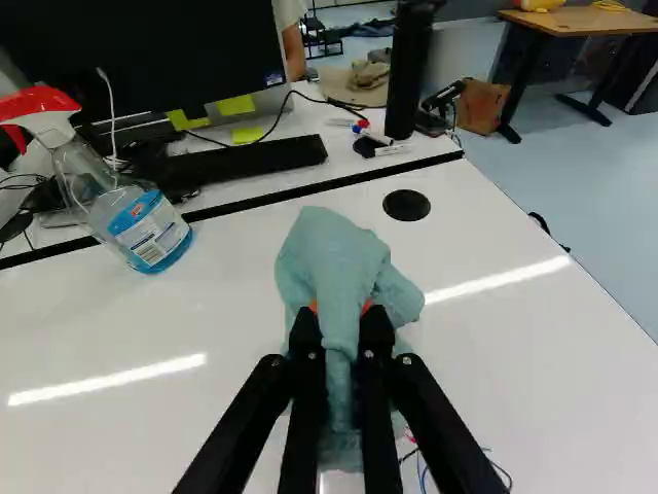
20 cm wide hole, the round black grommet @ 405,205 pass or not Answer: Yes.
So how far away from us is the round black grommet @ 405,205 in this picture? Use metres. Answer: 0.473 m.
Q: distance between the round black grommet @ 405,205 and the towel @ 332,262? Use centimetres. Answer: 35.0 cm.
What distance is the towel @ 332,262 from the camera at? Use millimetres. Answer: 165 mm.
